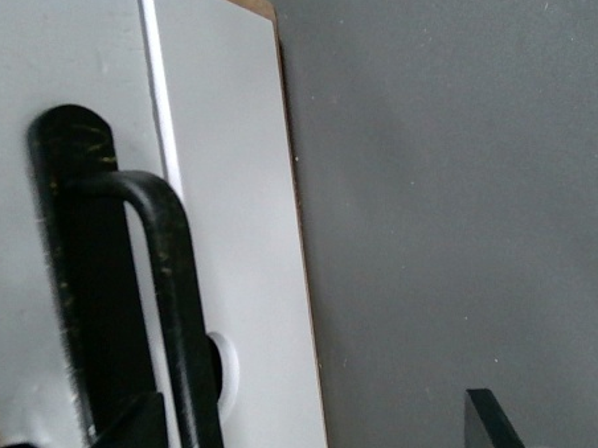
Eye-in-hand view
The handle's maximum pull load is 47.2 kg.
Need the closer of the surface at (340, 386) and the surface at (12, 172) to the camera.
That's the surface at (12, 172).
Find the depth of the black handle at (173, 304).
Close to 15.0 cm.
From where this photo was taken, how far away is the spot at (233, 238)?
That's 23.6 cm.
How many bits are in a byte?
Eight bits
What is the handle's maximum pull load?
47.2 kg
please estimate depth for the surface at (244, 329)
It's roughly 24.1 cm from the lens.
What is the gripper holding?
Nothing
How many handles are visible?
There is one handle.
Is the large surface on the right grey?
Yes, the large surface on the right is grey.
